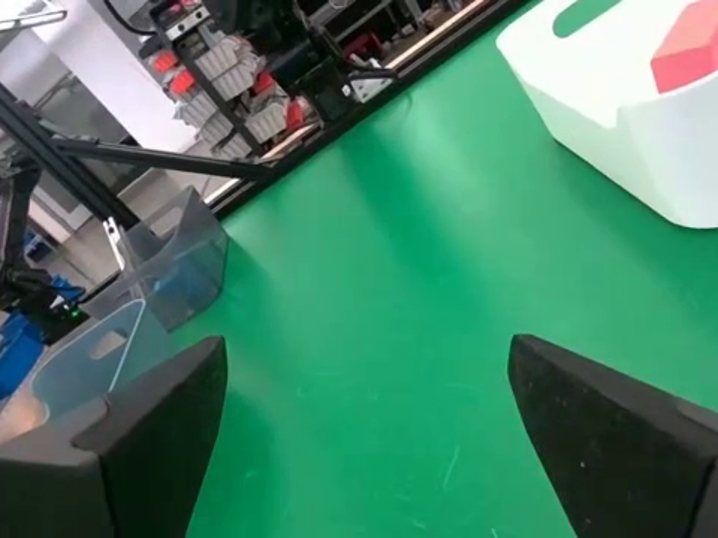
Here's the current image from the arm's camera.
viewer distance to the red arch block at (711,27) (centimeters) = 27.1
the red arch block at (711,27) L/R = right
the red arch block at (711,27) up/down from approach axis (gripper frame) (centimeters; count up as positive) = 8.9
